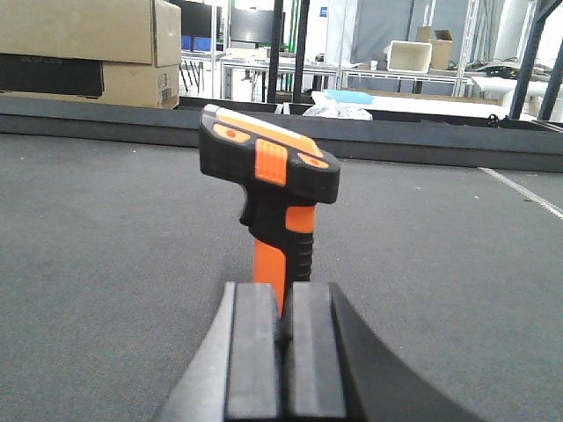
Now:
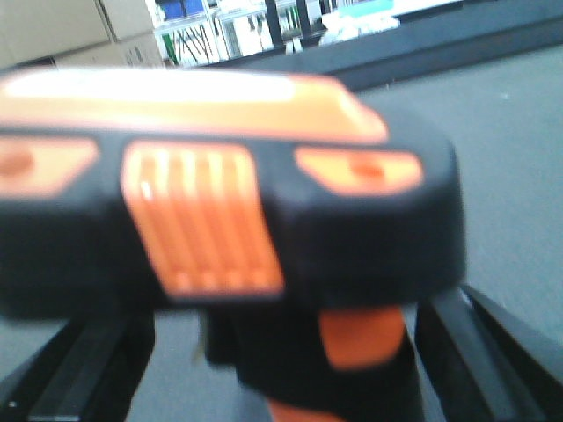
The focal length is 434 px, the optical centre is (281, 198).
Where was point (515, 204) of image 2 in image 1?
[393, 243]
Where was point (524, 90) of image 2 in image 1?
[431, 188]
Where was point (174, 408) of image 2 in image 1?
[177, 287]
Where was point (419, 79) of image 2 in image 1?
[368, 161]
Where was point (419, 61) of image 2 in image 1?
[371, 149]
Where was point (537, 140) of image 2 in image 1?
[423, 216]
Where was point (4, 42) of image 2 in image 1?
[70, 40]
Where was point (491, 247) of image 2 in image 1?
[371, 259]
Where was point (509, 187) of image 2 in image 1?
[394, 235]
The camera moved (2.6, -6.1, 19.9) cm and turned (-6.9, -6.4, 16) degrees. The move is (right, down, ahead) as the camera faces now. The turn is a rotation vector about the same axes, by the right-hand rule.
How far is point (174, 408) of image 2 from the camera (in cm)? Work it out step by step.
Match in image 1: (177, 287)
Lens distortion: small
With the camera's turn undone = (177, 287) rotated by (6.9, 6.4, -16) degrees = (248, 251)
Shift in y = 251 - 408 = -157 px
Pixels from centre = 251 - 198 = 53 px
Depth = (focal length × move down - pixels from centre × move ahead) / shift = (434 × (-6.1) - 53 × 19.9) / (-157) = (-2647.4 - 1054.7) / (-157) = -3702.1 / (-157) = 23.6 cm
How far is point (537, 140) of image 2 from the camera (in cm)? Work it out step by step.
Match in image 1: (423, 216)
Lens distortion: small
With the camera's turn undone = (423, 216) rotated by (6.9, 6.4, -16) degrees = (472, 115)
Shift in x = 472 - 537 = -65 px
Pixels from centre = 472 - 281 = 191 px
Depth = (focal length × move right - pixels from centre × move ahead) / shift = (434 × 2.6 - 191 × 19.9) / (-65) = (1128.4 - 3800.9) / (-65) = -2672.5 / (-65) = 41.1 cm
